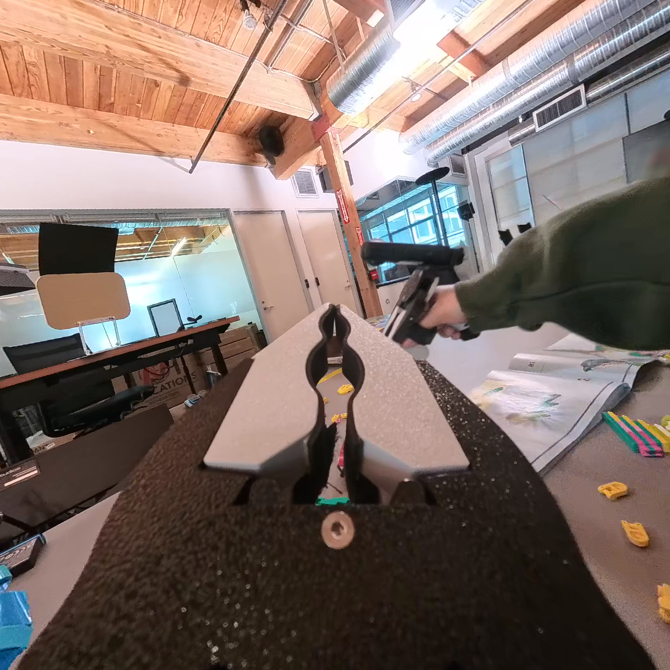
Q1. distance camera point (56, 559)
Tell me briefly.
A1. The depth is 0.27 metres.

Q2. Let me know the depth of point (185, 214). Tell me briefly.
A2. Somewhere near 3.74 metres.

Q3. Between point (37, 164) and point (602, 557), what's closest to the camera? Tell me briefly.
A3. I'd say point (602, 557).

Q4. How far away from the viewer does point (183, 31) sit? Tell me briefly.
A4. Looks like 2.53 metres.

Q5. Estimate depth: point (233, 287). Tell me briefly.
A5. The camera is 4.17 metres from point (233, 287).

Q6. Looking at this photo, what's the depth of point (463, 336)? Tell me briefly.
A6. Approximately 0.38 metres.

